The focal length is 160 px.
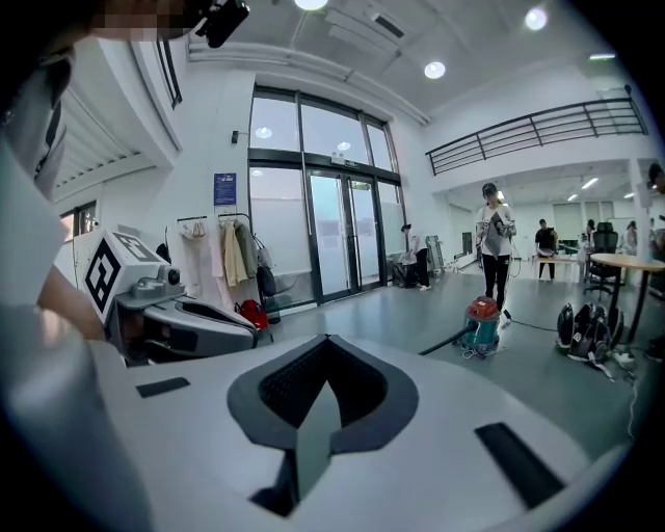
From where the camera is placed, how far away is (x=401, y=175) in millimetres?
3673

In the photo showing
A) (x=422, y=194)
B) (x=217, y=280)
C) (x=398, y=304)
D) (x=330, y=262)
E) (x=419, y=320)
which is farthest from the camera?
(x=422, y=194)

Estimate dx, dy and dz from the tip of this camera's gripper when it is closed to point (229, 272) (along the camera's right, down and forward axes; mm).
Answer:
(-995, 71, 1323)

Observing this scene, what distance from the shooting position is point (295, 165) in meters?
2.494

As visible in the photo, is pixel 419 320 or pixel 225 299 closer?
pixel 225 299

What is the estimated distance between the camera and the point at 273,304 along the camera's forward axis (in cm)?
246.7

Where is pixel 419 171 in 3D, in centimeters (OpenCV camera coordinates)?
(254.6, -248.6, 370.4)

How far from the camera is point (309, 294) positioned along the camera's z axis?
2.795 metres

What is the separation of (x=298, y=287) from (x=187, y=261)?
5.675 feet

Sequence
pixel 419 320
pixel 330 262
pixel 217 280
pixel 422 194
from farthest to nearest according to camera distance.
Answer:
1. pixel 422 194
2. pixel 330 262
3. pixel 419 320
4. pixel 217 280

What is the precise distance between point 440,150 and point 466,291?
13.423 ft

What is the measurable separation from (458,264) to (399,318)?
14.727 ft

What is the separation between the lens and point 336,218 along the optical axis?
9.719 feet

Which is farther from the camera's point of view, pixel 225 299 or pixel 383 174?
pixel 383 174

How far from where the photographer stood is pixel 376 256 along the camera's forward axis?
11.354ft

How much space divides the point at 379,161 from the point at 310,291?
3.537m

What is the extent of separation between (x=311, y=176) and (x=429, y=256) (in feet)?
11.606

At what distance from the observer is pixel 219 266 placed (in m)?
1.414

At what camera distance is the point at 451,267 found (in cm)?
409.2

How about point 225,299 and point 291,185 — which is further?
point 291,185

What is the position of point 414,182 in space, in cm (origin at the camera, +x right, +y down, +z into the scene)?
(225.0, -205.7, 358.2)

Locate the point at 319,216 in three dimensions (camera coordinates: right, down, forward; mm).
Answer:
(-164, -802, 2803)

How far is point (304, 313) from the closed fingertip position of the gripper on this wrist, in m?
2.617

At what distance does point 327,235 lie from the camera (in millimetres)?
2896

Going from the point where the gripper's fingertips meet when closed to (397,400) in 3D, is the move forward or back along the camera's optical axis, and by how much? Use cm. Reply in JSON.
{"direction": "back", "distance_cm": 4.6}

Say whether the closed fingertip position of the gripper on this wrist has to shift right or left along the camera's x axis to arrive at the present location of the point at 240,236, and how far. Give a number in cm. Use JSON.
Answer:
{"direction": "left", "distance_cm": 96.4}

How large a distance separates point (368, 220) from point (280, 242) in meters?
1.943
